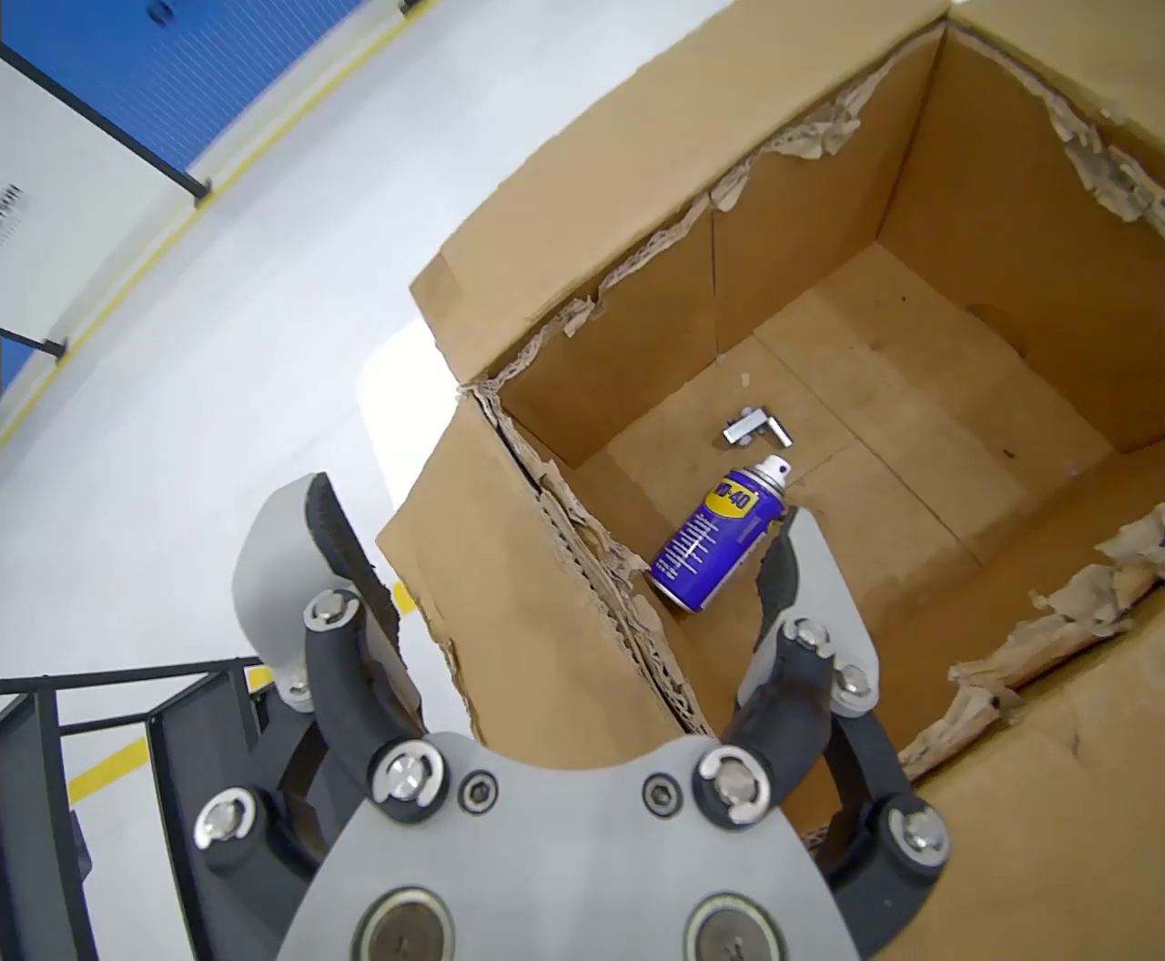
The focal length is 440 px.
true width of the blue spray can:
4.1 centimetres
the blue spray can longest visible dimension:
11.6 centimetres
